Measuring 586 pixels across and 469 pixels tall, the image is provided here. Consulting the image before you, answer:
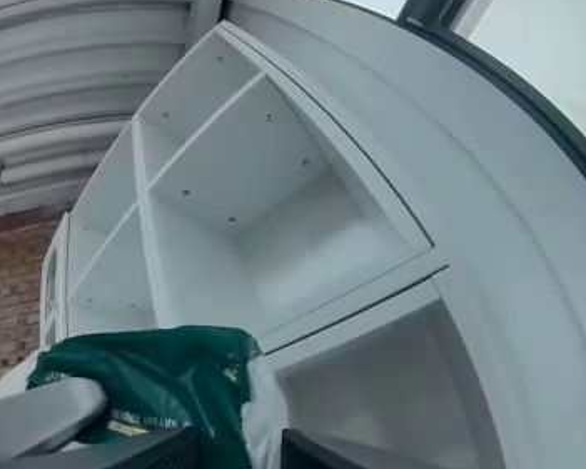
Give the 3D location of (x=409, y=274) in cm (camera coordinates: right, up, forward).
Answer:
(8.2, -2.5, 17.3)

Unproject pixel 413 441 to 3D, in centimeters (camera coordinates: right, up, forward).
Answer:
(19.3, -28.2, 27.9)

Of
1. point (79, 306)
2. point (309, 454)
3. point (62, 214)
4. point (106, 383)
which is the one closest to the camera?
point (309, 454)

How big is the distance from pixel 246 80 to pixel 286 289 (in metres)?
0.509

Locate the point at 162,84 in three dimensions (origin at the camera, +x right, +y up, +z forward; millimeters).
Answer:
(-276, 363, 522)

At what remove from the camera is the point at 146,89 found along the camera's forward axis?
1327 millimetres

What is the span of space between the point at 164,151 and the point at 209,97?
183 millimetres

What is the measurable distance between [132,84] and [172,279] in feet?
5.087

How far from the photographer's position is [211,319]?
1.060 feet

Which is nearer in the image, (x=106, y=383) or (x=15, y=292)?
(x=106, y=383)

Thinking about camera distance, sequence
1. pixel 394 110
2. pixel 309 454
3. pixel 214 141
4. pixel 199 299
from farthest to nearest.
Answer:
pixel 394 110 > pixel 214 141 > pixel 199 299 > pixel 309 454

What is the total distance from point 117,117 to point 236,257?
1.491 meters

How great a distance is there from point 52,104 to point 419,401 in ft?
6.547

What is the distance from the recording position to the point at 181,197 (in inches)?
16.68

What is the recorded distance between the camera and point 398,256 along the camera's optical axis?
18.1 cm

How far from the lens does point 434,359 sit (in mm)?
318

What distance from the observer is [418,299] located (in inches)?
6.48

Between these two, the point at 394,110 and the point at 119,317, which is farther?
the point at 119,317

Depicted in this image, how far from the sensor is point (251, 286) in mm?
493

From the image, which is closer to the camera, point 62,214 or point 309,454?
point 309,454

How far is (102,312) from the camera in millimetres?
540

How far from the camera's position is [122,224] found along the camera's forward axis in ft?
1.324

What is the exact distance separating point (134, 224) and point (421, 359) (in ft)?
1.735
